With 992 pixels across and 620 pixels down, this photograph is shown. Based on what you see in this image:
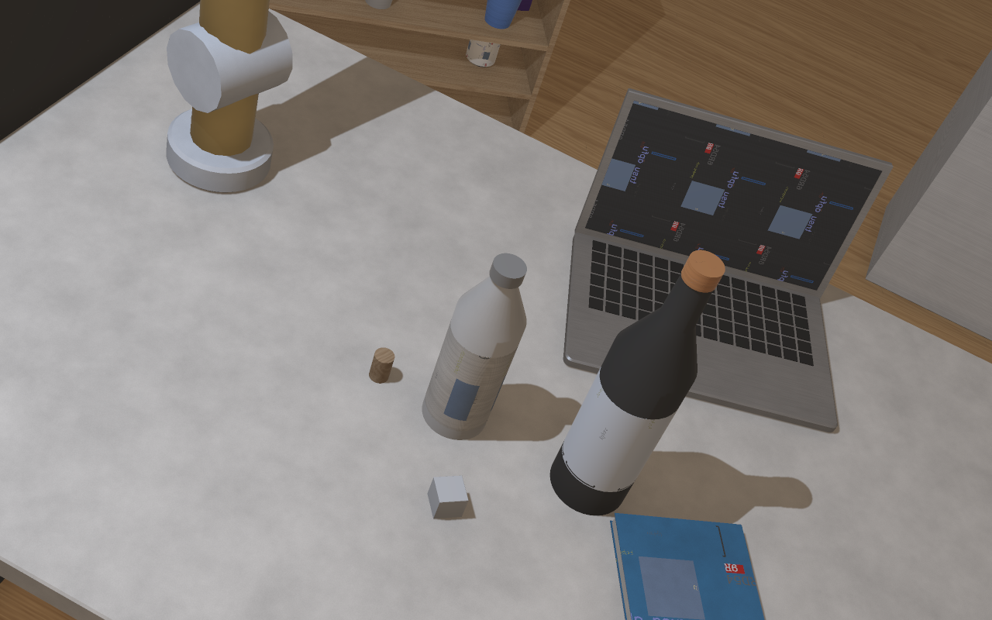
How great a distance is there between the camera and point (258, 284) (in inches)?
46.29

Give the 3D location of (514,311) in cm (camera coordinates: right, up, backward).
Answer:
(1.6, -0.1, -100.3)

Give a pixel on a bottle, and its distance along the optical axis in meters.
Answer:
[635,395], 0.965 meters

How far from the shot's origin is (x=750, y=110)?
3245 millimetres

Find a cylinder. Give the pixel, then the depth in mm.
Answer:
(381,365), 1110 mm

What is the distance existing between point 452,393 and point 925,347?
641mm

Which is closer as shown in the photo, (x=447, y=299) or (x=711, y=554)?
(x=711, y=554)

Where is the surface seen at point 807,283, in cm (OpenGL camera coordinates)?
(36.8, 3.2, -136.5)

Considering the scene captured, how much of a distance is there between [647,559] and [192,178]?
619 mm

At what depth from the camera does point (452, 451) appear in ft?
3.60

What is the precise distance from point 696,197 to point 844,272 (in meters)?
1.67

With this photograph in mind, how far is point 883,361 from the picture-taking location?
1346 millimetres

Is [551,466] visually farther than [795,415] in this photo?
No

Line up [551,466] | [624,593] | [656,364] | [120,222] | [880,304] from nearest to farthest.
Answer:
1. [656,364]
2. [624,593]
3. [551,466]
4. [120,222]
5. [880,304]

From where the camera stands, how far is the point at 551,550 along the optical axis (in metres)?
1.05

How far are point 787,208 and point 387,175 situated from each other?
0.46 metres

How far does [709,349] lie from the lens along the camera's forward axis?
1266 millimetres

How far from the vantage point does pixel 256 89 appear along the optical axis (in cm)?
118.8

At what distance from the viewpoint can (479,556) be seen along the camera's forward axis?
1025 mm
